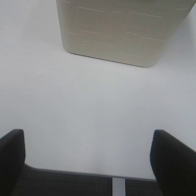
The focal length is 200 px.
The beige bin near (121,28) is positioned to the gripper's right.
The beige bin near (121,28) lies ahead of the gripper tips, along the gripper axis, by 22 cm.
